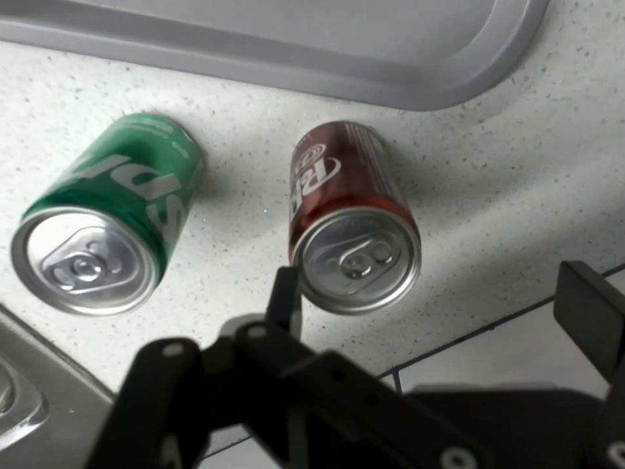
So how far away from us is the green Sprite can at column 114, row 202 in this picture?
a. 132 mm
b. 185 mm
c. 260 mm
b

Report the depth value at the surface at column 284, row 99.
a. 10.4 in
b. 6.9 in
a

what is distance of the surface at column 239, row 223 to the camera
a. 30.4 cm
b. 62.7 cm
a

